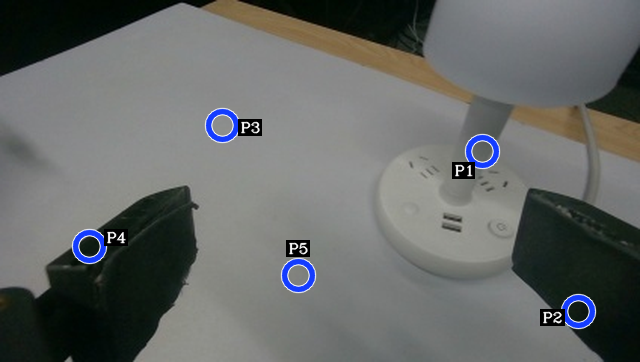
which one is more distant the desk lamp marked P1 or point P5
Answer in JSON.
{"estimate": "point P5"}
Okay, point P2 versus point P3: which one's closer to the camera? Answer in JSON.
{"estimate": "point P2"}
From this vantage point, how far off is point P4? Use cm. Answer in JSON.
{"estimate_cm": 5.8}
